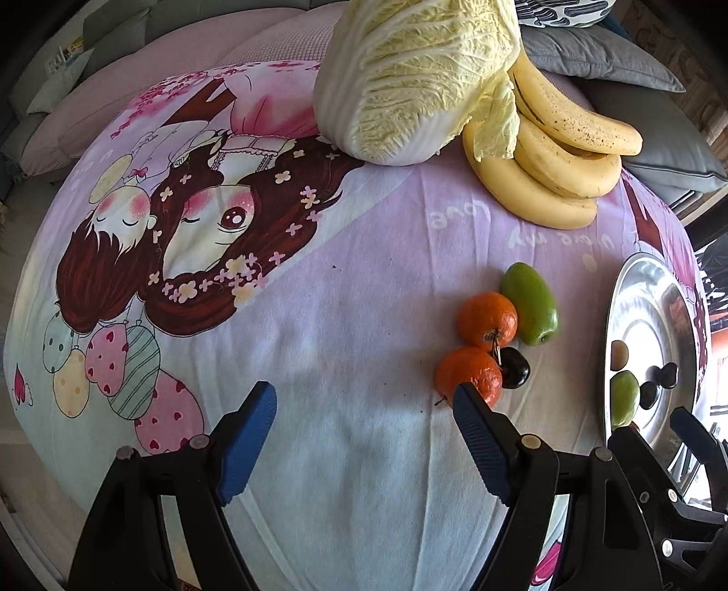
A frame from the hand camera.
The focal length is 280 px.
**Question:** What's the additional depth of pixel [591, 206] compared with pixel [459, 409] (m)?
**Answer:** 0.078

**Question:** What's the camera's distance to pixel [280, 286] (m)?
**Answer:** 0.175

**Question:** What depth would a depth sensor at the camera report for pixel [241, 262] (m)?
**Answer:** 0.179

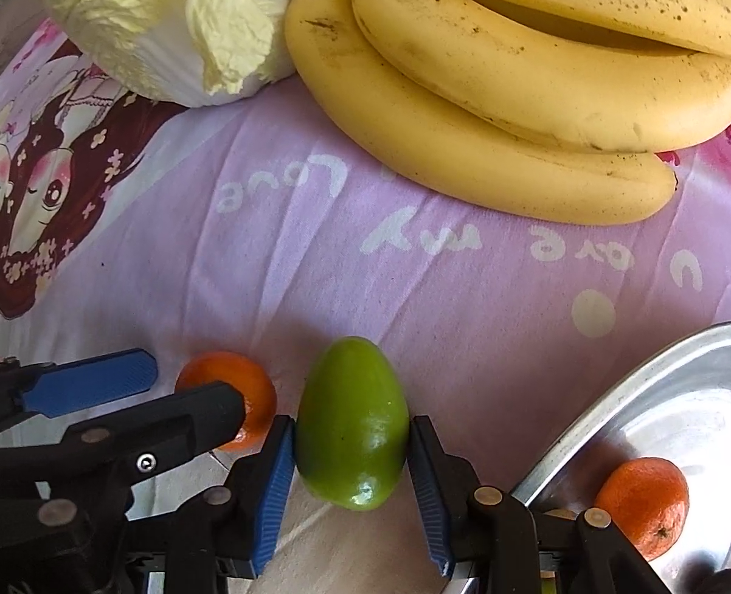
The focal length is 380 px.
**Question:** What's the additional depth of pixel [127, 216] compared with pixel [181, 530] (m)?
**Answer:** 0.102

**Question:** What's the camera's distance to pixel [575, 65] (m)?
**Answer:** 0.082

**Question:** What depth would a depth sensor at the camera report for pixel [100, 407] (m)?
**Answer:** 0.144

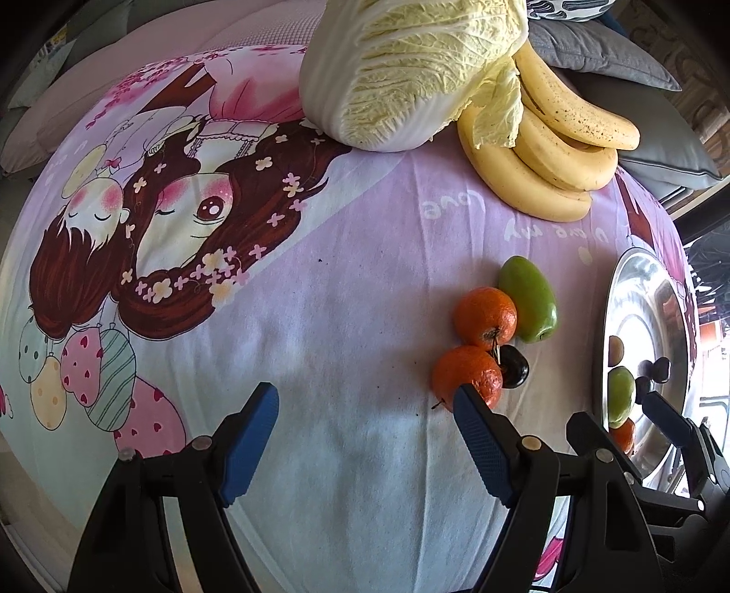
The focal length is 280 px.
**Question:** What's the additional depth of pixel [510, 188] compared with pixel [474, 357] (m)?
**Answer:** 0.039

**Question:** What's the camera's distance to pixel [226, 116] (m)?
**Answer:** 0.180

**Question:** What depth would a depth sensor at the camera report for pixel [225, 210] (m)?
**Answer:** 0.164

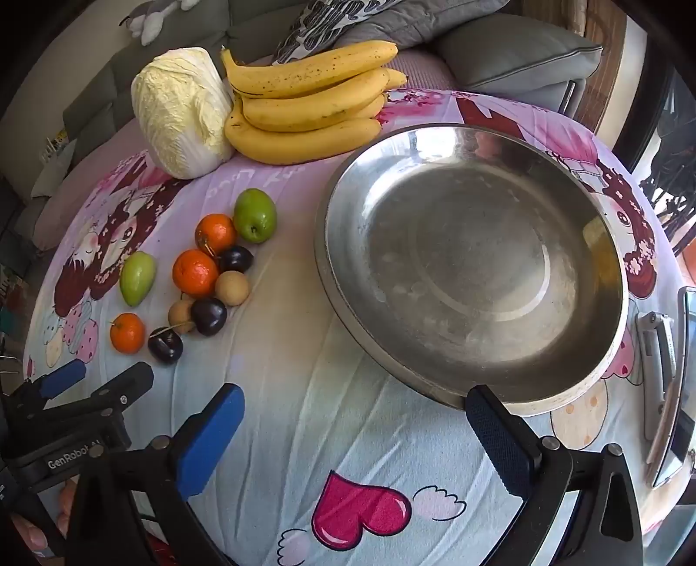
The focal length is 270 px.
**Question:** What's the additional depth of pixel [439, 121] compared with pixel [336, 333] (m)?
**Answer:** 0.086

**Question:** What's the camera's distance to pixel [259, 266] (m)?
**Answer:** 0.197

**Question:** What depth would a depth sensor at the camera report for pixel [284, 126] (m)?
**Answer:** 0.214

